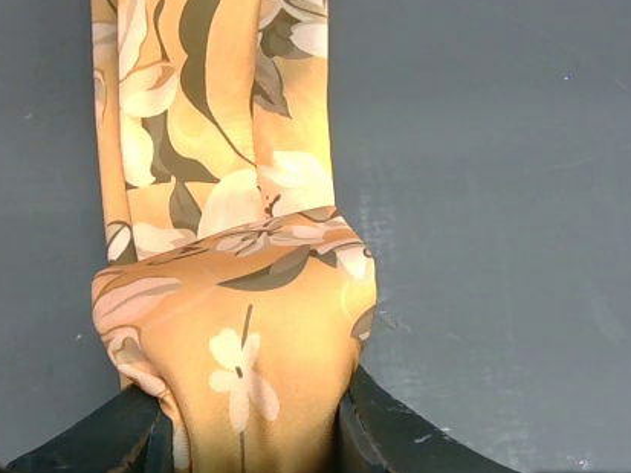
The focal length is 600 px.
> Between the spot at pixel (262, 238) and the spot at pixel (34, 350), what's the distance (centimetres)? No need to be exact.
7 centimetres
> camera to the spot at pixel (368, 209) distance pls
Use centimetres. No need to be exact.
16 centimetres
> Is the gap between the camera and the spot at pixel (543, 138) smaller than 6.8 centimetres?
no
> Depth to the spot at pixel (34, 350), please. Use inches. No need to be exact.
6 inches
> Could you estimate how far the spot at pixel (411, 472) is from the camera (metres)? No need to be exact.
0.07 metres
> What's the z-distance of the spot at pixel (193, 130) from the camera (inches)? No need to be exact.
6 inches
